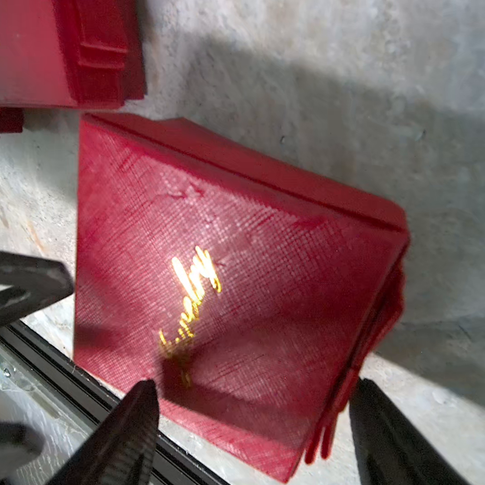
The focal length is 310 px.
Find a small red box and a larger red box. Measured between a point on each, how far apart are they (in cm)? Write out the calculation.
Small red box: at (35, 17), depth ≈ 9.6 cm
Larger red box: at (241, 271), depth ≈ 8.1 cm
Gap in the image plane ≈ 9.7 cm
Depth gap = 9.6 - 8.1 = 1.5 cm
Distance = √(gap in the image plane² + depth gap²) = √(9.7² + 1.5²) = 9.8 cm
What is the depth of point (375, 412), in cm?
8.0
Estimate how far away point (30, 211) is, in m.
0.205
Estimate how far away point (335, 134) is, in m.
0.094
